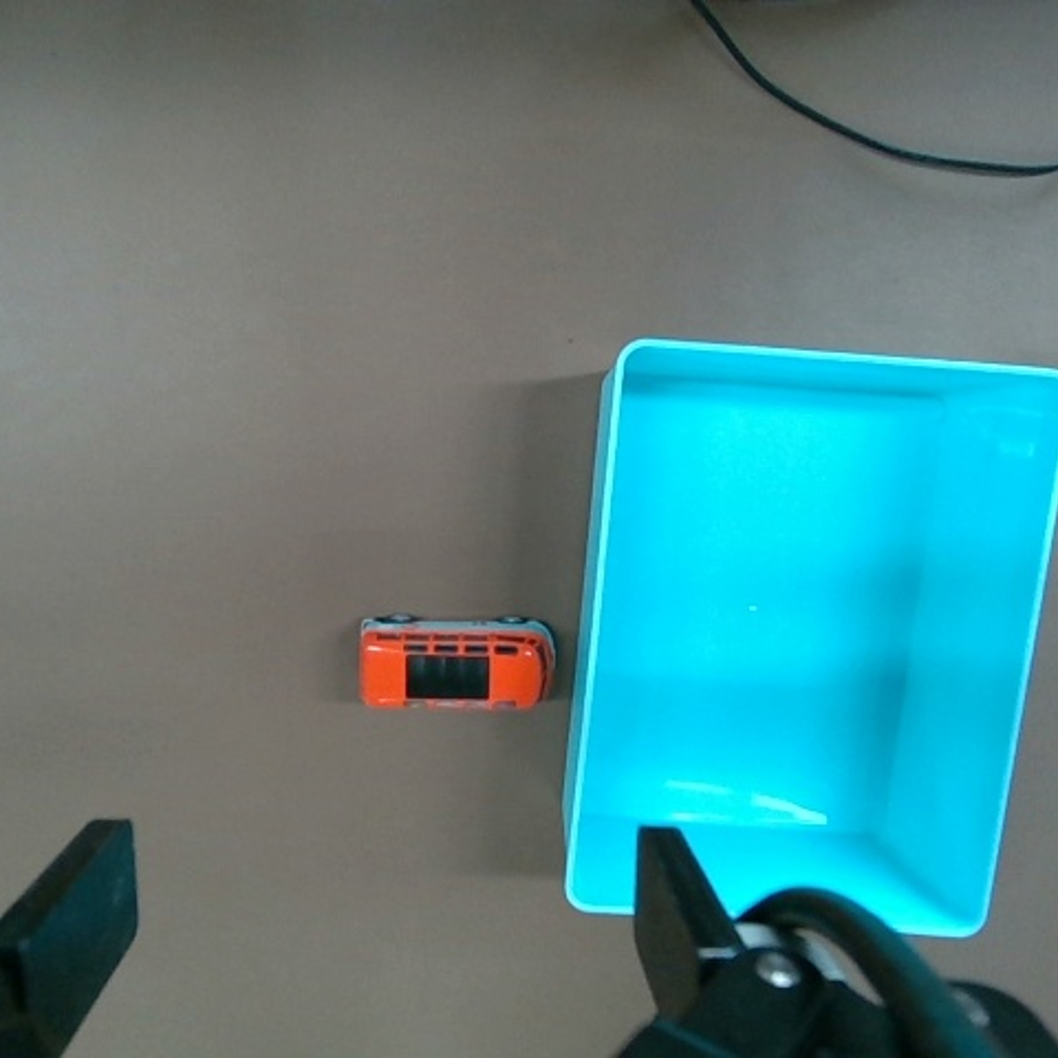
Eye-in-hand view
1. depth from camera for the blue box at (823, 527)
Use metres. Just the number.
0.547
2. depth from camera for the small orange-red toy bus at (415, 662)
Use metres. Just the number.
0.509
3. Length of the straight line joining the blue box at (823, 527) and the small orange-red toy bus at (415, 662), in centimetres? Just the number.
27.6
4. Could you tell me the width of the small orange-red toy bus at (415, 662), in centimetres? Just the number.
5.0
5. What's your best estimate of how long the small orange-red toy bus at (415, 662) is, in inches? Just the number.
4.6
